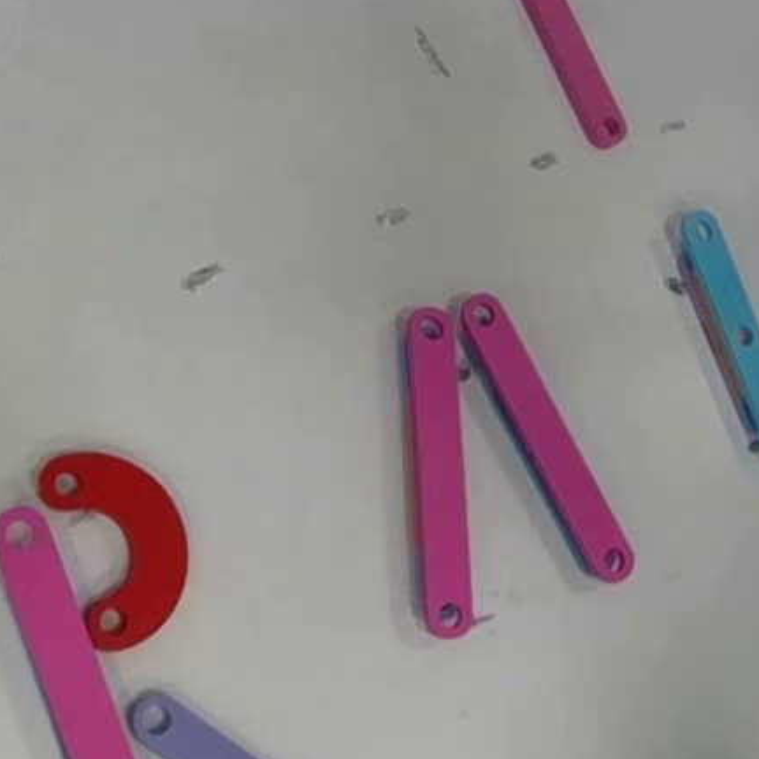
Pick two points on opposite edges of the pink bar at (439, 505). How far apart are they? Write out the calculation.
True span: about 13.1 cm
Edges: (427, 307), (447, 637)
Span in the image = sqrt((447 - 427)^2 + (637 - 307)^2) = 331 px
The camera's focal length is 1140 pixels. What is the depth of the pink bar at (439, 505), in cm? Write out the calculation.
Distance = focal length * true span / span in the image = 1140 * 13.1 / 331 = 45.1 cm
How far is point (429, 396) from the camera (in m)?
0.447
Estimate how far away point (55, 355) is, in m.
0.412
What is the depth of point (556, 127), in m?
0.509
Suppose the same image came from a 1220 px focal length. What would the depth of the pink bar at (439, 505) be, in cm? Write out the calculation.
Distance = focal length * true span / span in the image = 1220 * 13.1 / 331 = 48.3 cm
